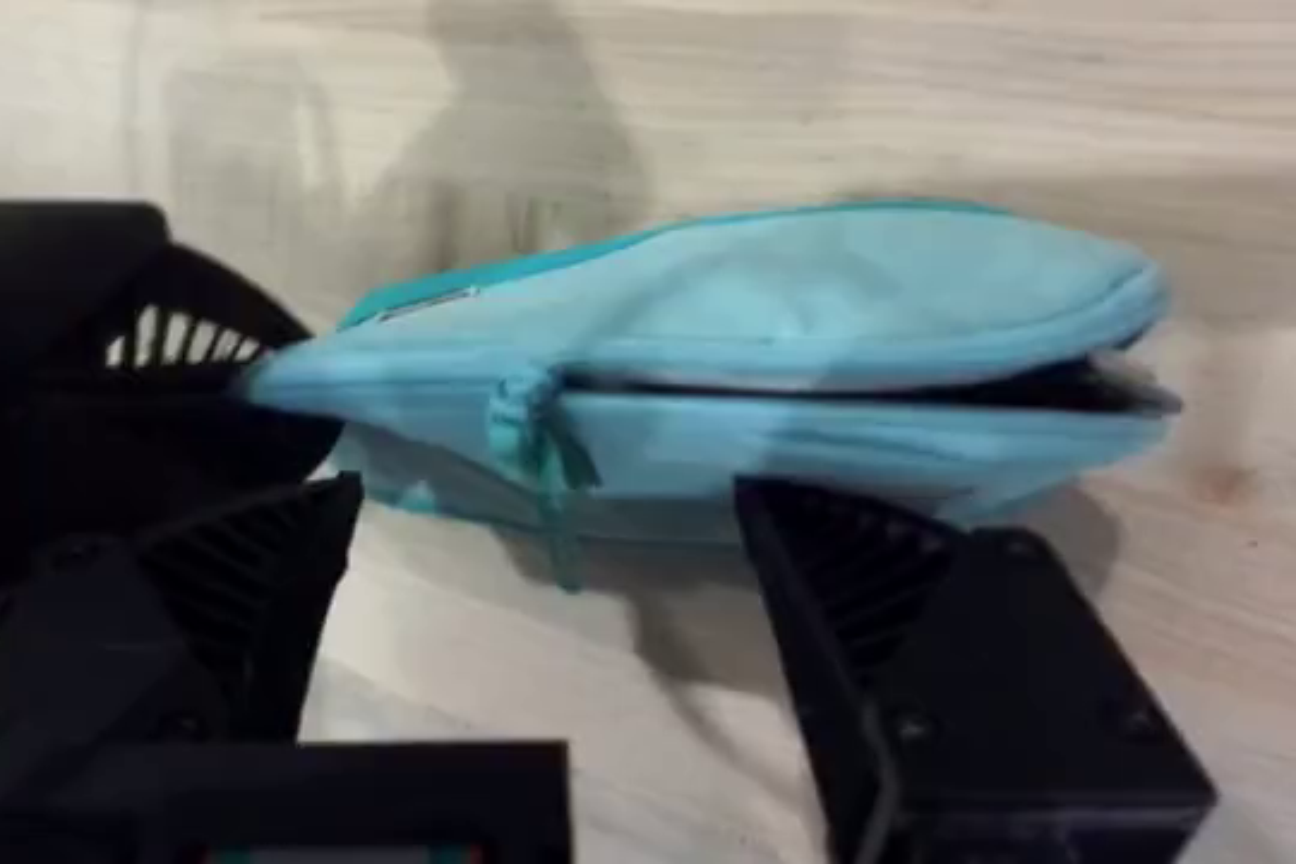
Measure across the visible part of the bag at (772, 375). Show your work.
Physical size ≈ 17.7 cm
Endpoints: (341, 419), (1133, 340)
Size in the image = sqrt((1133 - 341)^2 + (419 - 340)^2) = 796 px
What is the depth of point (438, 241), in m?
0.300
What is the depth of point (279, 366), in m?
0.216
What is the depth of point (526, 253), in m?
0.287
